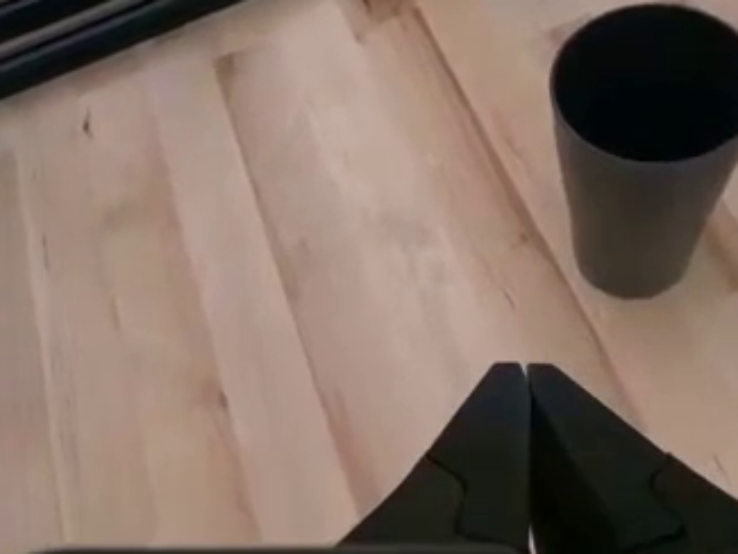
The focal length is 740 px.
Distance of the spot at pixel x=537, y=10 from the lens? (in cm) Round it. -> 46
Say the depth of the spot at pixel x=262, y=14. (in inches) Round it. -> 20
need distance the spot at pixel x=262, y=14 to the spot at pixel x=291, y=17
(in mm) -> 22
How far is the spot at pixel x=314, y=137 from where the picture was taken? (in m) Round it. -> 0.45
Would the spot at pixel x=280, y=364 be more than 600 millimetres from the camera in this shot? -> No.
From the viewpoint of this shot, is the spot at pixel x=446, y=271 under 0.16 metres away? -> No.
